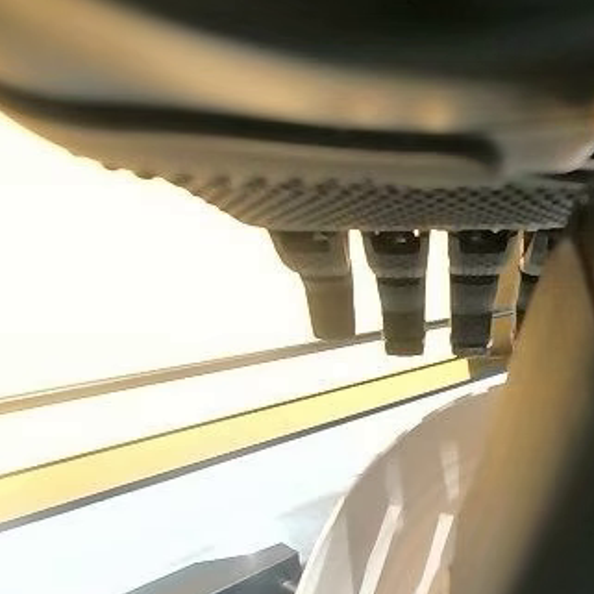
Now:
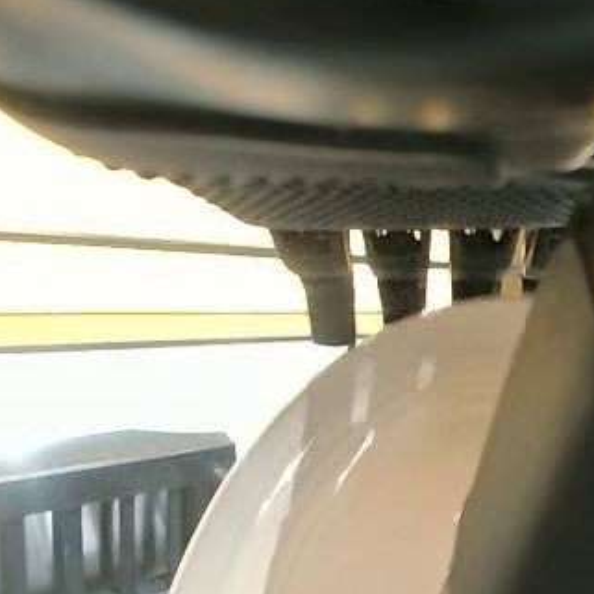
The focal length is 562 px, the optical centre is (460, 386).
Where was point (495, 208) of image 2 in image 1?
on the gripper
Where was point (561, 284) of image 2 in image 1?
on the gripper
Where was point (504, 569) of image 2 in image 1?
on the gripper
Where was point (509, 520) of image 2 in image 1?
on the gripper
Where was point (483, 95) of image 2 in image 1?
on the gripper
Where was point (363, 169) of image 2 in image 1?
on the gripper
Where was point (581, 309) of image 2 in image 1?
on the gripper
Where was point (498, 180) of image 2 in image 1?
on the gripper
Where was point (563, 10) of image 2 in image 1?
on the gripper
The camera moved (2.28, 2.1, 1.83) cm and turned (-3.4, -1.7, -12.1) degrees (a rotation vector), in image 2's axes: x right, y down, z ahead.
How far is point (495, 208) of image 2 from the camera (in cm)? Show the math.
Same point in image 1: it moves with the camera, so can't triangulate
Estimated depth ≈ 8.0 cm
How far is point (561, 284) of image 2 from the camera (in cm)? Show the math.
Same point in image 1: it moves with the camera, so can't triangulate
Estimated depth ≈ 6.0 cm
